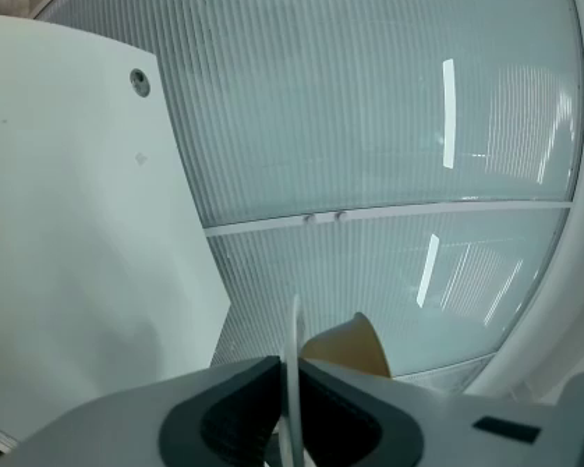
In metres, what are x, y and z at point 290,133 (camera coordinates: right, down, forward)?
(-0.003, -0.294, 0.594)

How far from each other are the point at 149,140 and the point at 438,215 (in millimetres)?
902

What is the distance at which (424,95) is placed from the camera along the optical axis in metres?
0.528

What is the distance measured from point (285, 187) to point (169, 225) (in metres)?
0.359

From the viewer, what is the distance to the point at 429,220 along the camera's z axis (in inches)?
27.51

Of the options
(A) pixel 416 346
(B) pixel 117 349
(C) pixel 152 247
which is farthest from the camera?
(A) pixel 416 346

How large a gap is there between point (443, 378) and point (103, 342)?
199.8cm

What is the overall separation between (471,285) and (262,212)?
1017 millimetres

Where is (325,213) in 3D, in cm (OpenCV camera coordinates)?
(10.7, -6.4, 67.6)

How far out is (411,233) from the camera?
72.0 cm

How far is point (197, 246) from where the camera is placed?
56.5 centimetres

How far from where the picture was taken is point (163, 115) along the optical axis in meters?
0.444

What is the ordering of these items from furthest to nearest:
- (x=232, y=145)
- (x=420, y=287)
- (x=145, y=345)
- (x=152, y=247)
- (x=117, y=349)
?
1. (x=420, y=287)
2. (x=232, y=145)
3. (x=152, y=247)
4. (x=145, y=345)
5. (x=117, y=349)

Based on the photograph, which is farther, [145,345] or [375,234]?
[375,234]

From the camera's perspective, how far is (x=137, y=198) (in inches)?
13.96

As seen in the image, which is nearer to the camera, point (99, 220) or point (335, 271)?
point (99, 220)

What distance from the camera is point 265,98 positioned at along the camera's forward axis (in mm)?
552

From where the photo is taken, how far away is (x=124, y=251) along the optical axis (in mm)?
308

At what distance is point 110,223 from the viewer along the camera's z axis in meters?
0.285

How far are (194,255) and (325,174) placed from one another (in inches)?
17.89

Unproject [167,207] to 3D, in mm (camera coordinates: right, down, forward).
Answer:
(-289, -68, 452)

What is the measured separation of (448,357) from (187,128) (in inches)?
72.26

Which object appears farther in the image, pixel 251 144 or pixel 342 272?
pixel 342 272
